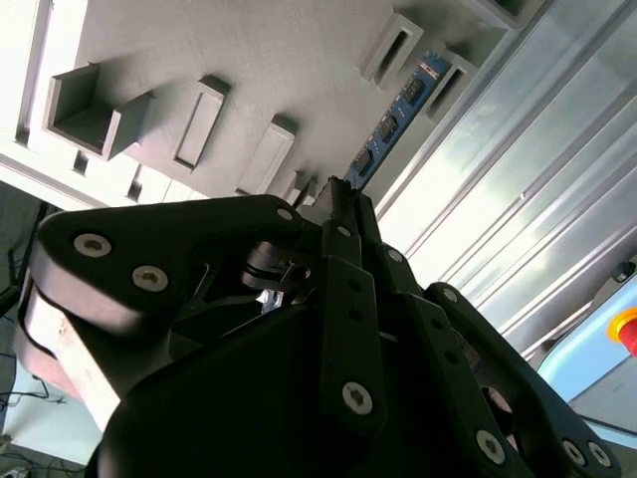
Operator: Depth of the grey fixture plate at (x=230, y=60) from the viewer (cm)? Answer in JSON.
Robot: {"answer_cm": 22.9}
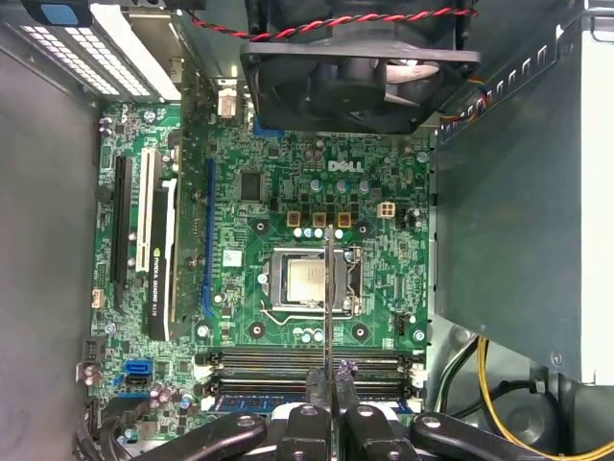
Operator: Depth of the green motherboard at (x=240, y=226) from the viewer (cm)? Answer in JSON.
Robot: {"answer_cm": 27.9}
